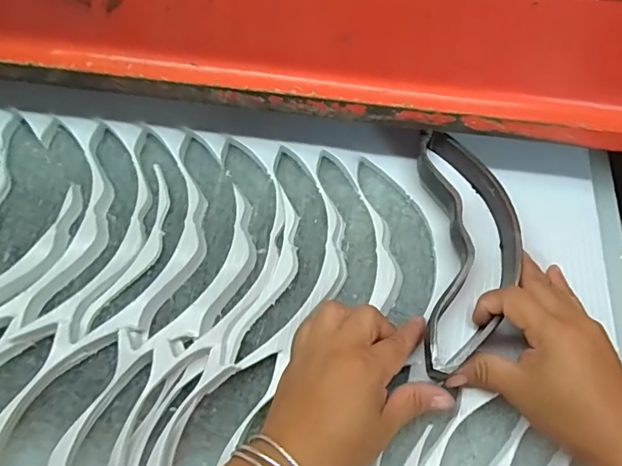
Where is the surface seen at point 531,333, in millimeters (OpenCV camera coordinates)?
(146, 67, 301)

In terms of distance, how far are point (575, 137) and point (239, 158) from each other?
30.5 centimetres

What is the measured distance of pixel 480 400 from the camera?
0.34m

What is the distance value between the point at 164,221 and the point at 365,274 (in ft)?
0.59

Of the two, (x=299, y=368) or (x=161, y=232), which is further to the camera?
(x=161, y=232)

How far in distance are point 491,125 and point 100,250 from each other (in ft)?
1.12

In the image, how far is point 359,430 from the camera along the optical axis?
1.005 ft

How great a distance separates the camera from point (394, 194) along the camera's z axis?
441mm

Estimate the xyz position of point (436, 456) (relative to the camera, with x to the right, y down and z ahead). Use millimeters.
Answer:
(89, 155, 331)

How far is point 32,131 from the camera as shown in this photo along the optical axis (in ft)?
1.57

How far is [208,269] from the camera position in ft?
1.39

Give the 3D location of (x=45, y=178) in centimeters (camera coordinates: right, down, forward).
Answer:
(-23.6, -5.1, 47.1)

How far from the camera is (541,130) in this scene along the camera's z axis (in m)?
0.37

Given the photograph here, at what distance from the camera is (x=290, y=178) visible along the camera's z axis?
1.490ft

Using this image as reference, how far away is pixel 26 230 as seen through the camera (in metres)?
0.44

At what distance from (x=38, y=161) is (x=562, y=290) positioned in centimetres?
47.3

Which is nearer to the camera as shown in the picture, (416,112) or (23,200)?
(416,112)

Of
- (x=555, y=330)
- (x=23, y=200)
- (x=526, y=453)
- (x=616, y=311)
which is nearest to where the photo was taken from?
(x=555, y=330)

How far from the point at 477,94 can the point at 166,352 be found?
311mm

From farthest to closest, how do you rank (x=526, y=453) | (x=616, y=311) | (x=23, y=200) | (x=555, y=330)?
(x=23, y=200)
(x=616, y=311)
(x=526, y=453)
(x=555, y=330)

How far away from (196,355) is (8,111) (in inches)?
11.85

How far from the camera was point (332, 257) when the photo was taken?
405 mm

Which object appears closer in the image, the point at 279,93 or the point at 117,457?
the point at 117,457
